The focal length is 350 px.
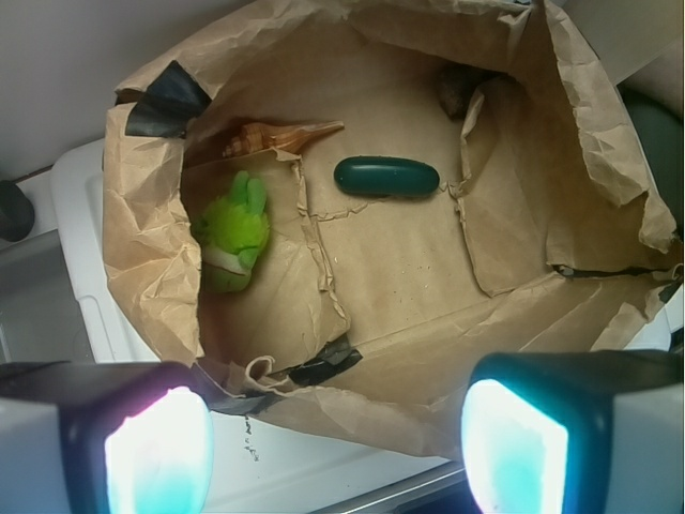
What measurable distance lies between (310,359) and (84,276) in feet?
0.560

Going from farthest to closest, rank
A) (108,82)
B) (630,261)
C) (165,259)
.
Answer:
1. (108,82)
2. (630,261)
3. (165,259)

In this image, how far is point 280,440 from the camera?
23.7 cm

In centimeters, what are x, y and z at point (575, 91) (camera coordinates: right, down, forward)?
(11.6, -8.0, 15.4)

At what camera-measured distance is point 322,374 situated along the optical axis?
0.761ft

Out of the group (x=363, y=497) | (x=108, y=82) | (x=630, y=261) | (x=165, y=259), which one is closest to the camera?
(x=165, y=259)

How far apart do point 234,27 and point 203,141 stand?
0.100m

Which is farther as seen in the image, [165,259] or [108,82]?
[108,82]

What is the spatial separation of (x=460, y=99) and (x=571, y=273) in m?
0.138

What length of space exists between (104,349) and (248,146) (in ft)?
0.563

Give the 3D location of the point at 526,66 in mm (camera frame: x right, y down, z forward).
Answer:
(113, -110, 190)

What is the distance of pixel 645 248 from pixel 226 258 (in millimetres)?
223

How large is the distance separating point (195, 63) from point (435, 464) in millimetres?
275

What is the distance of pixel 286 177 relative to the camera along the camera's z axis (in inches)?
9.25

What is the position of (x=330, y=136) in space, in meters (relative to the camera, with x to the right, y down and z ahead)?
(0.003, -0.092, 0.257)

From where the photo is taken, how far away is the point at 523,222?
0.830ft

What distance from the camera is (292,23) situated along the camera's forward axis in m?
0.162

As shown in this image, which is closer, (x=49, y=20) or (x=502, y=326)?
(x=49, y=20)

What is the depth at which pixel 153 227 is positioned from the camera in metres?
0.139

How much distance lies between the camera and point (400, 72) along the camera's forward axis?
25.4 cm

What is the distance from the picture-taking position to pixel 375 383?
0.667ft

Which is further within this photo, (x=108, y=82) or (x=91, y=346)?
(x=91, y=346)

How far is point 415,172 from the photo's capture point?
0.238 metres
